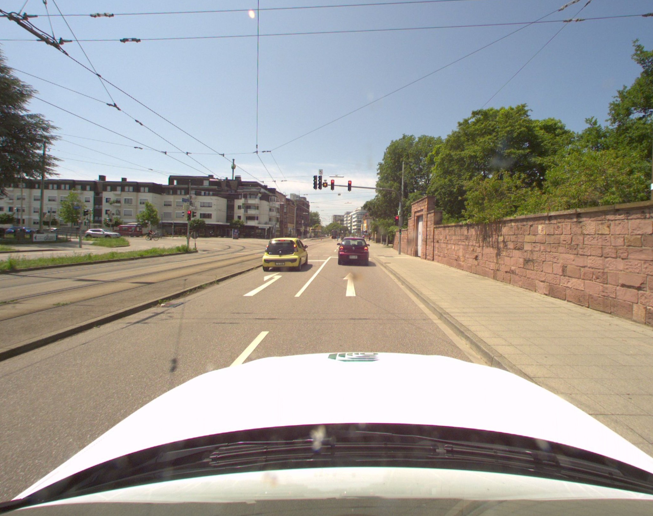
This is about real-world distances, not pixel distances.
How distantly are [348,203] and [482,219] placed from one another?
59.5 meters

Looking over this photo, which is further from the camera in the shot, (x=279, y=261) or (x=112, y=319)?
(x=279, y=261)

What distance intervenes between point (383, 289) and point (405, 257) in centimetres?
1247

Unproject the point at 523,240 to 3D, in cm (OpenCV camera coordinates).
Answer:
(534, -47, 792)

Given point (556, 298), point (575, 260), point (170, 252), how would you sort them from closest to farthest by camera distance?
point (575, 260) < point (556, 298) < point (170, 252)

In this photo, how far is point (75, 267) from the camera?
1294cm

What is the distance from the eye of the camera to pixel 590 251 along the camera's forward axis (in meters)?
5.63

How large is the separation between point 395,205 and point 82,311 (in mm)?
33570

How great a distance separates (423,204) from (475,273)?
9007mm

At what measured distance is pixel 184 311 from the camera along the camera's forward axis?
663cm

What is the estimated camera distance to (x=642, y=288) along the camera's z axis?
458 centimetres

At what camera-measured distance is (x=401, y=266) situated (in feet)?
45.1

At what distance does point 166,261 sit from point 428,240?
46.6 ft

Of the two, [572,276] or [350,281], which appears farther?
[350,281]

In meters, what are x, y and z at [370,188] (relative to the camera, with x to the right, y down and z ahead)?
(3.69, -5.66, 24.82)

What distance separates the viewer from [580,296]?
592 centimetres

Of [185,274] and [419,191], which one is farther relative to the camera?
[419,191]

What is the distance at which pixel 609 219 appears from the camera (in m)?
5.16

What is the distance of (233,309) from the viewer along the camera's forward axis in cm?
682

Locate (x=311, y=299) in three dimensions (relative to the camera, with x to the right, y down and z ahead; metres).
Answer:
(-0.32, 0.98, 7.62)

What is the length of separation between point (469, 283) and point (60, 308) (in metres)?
9.69

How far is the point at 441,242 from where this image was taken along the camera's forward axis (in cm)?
1550

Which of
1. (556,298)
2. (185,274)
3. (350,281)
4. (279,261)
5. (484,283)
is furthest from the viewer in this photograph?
(279,261)
